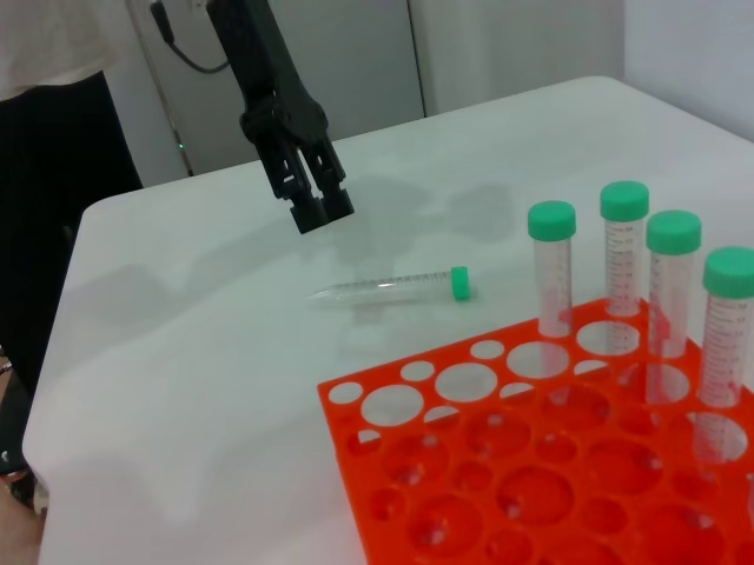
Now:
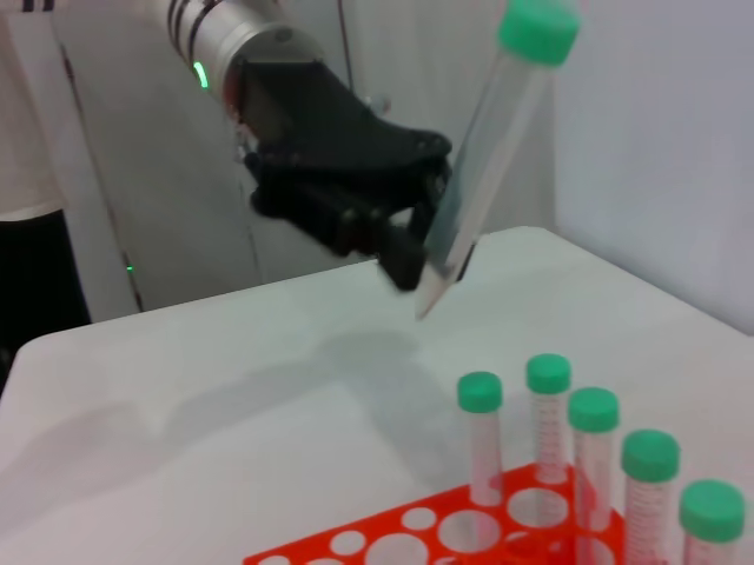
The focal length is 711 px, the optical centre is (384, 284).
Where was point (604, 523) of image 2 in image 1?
[679, 351]
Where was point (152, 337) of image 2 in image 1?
[212, 197]
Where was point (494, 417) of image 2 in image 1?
[566, 247]
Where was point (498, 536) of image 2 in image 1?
[568, 363]
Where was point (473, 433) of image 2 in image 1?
[543, 264]
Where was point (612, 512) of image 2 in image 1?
[687, 341]
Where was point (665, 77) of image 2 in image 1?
out of view
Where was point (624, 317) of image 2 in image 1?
[698, 164]
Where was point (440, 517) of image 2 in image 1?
[508, 348]
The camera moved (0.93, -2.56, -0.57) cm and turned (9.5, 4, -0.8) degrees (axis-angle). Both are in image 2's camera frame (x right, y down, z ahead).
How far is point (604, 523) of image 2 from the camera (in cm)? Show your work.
Same point in image 1: (679, 351)
Lens distortion: small
Without the rotation = (679, 351) rotated by (-9.5, -4, 0.8) degrees = (628, 473)
Parallax in y = 473 − 523 = -50 px
Pixels from centre = 473 − 284 = 189 px
Depth = (focal length × move down − pixels from centre × move ahead) ÷ parallax = (711 × (-2.56) − 189 × (-0.57)) ÷ (-50) = (-1820.16 − (-107.73)) ÷ (-50) = -1712.43 ÷ (-50) = 34.2 cm
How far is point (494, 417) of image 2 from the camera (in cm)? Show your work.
Same point in image 1: (566, 247)
Lens distortion: small
Without the rotation = (566, 247) rotated by (-9.5, -4, 0.8) degrees = (514, 367)
Parallax in y = 367 − 417 = -50 px
Pixels from centre = 367 − 284 = 83 px
Depth = (focal length × move down − pixels from centre × move ahead) ÷ parallax = (711 × (-2.56) − 83 × (-0.57)) ÷ (-50) = (-1820.16 − (-47.31)) ÷ (-50) = -1772.85 ÷ (-50) = 35.5 cm
